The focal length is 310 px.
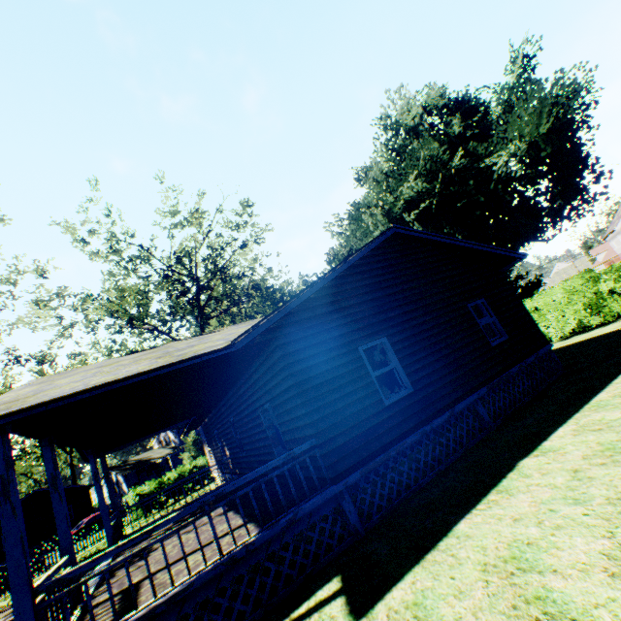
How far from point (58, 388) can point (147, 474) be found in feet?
185

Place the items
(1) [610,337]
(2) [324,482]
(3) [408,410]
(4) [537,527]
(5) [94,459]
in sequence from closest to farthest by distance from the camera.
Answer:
(4) [537,527] < (2) [324,482] < (3) [408,410] < (5) [94,459] < (1) [610,337]

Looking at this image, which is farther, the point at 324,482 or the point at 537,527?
the point at 324,482

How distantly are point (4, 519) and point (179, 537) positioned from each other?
2.48 m

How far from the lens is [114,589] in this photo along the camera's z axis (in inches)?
260

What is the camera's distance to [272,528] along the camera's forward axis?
5656 millimetres

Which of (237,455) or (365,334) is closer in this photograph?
(365,334)

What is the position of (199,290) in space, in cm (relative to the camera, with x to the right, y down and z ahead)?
(-934, -167, 2611)

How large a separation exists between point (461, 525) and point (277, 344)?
4.79m

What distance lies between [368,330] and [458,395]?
3227 mm

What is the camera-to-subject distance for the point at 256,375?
9.07 metres

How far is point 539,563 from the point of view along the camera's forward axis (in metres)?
3.74

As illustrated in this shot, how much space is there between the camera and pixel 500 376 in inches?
384

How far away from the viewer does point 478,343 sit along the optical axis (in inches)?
397

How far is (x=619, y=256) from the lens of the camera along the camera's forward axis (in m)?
52.3

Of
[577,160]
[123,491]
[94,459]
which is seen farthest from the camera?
[123,491]

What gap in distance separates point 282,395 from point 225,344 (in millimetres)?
2206

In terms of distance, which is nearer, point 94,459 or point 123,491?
point 94,459

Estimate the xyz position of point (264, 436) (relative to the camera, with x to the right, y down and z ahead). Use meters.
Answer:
(-1.46, 3.99, 9.87)

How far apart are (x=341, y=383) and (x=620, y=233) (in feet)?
196

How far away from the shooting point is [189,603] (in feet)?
16.2

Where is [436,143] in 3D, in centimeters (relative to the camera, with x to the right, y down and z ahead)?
(1277, -1701, 3156)

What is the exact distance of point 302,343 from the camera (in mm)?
7574
